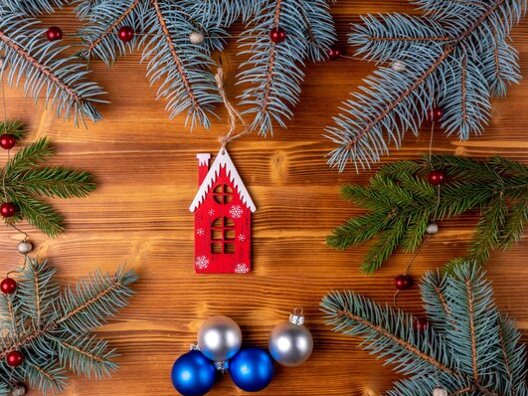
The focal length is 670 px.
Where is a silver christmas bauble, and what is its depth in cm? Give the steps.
Location: (290, 341)
Opposite edges: (285, 365), (297, 313)
Apparent span = √((297 − 285)² + (365 − 313)²) = 53 px
Actual span ≈ 3.8 cm
Distance = focal length × actual span ÷ apparent span = 670 × 3.8 ÷ 53 = 48.0 cm
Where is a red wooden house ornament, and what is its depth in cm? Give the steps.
Location: (222, 218)
Opposite edges: (221, 148), (225, 273)
Apparent span = √((225 − 221)² + (273 − 148)²) = 125 px
Actual span ≈ 9.2 cm
Distance = focal length × actual span ÷ apparent span = 670 × 9.2 ÷ 125 = 49.3 cm
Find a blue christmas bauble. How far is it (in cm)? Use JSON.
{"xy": [193, 374], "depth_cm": 47.0}
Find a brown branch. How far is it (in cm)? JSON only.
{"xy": [39, 333], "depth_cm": 48.2}
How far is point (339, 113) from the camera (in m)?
0.481
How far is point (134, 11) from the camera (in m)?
0.473
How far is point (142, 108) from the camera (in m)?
0.493
